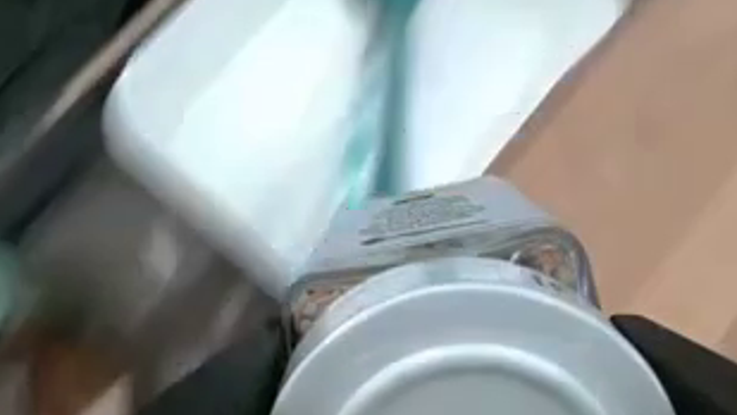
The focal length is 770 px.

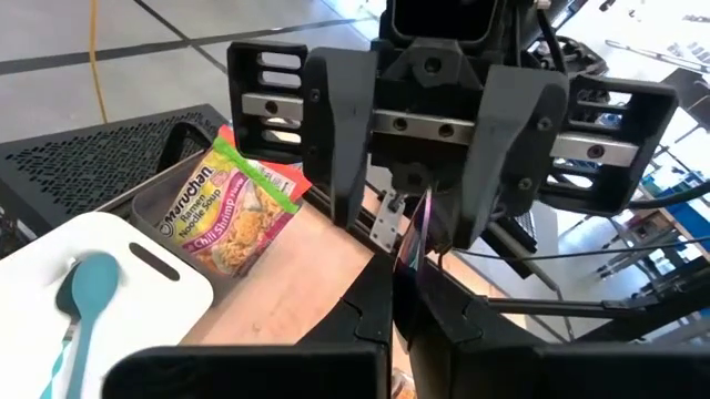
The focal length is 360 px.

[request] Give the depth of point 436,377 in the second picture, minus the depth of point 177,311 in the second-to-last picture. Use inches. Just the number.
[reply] -11.8
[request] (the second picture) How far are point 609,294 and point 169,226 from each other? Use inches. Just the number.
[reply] 179.1
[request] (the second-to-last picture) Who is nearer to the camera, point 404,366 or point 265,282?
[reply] point 404,366
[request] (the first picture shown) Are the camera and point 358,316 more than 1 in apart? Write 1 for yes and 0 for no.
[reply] 1
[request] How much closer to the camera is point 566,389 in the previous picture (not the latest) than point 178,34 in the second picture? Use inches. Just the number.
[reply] 90.5
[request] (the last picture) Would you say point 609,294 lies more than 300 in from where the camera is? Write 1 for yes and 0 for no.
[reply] 0
